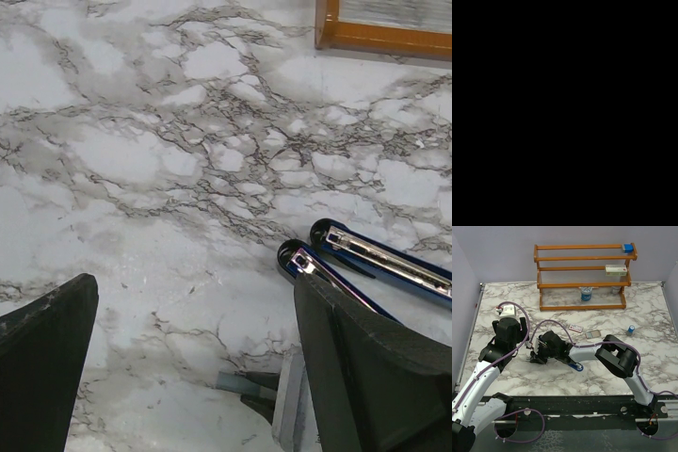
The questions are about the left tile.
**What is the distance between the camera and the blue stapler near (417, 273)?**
0.317 meters, roughly.

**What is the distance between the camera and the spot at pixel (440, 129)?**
0.374 meters, roughly.

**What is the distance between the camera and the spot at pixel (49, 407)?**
0.102 meters, roughly.

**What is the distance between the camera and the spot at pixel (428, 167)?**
0.365 meters, roughly.

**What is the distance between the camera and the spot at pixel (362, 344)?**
0.085 meters, roughly.

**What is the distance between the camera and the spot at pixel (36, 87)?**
0.367 meters, roughly.

